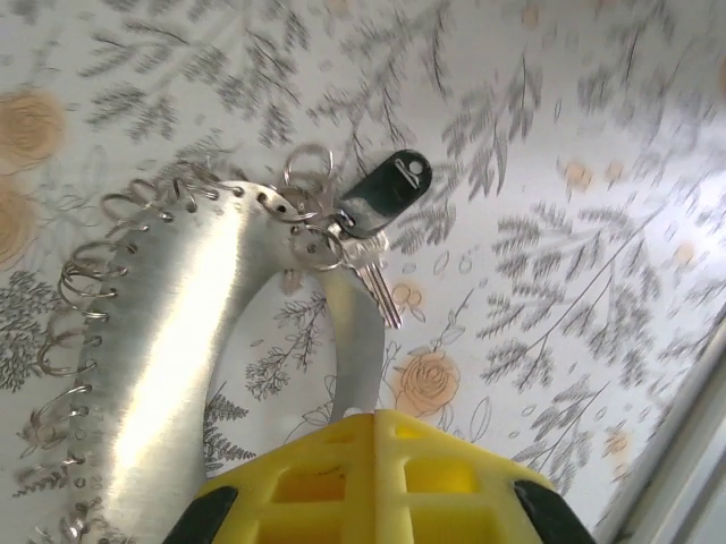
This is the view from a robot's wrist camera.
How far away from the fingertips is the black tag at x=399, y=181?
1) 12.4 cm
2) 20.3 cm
1

